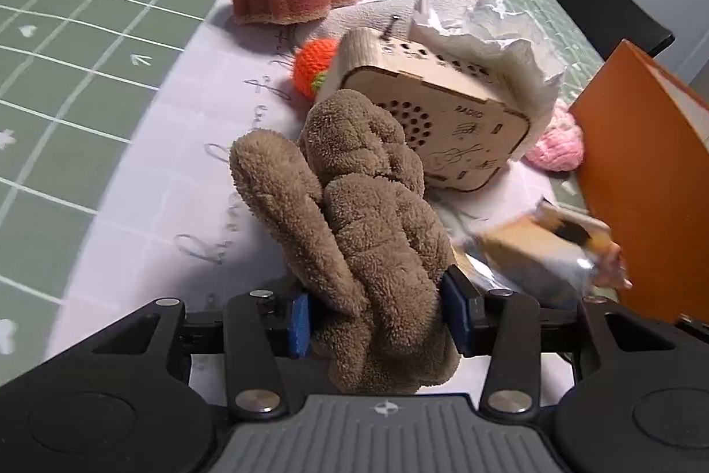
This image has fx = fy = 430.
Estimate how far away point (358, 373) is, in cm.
12.4
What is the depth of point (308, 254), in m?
0.119
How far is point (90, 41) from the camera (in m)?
0.233
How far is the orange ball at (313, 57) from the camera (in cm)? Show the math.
Actual size ≈ 3.7 cm
Edges: (299, 91), (322, 38)
Size in pixels = sqrt((322 - 299)^2 + (91 - 38)^2) = 58 px
Distance from the camera = focal length * actual size / size in pixels = 430 * 3.7 / 58 = 27.4 cm
